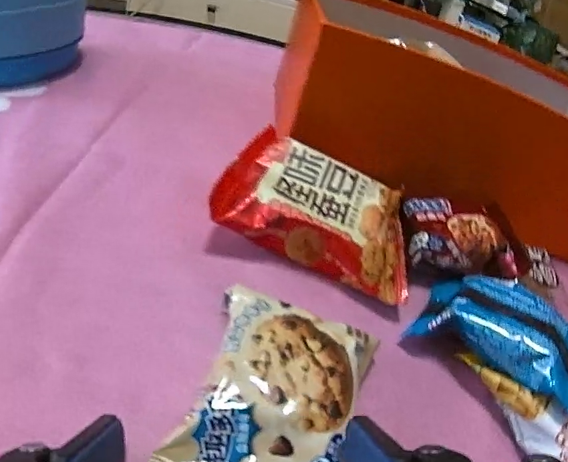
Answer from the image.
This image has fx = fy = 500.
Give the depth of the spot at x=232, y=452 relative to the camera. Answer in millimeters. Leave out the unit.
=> 151
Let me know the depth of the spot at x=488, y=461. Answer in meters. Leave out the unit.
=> 0.183
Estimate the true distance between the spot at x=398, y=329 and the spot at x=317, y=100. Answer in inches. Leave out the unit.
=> 5.1
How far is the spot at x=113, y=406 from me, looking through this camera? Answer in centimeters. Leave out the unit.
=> 16.1
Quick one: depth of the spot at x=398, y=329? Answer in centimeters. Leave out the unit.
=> 23.1
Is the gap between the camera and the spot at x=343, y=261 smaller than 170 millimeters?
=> no
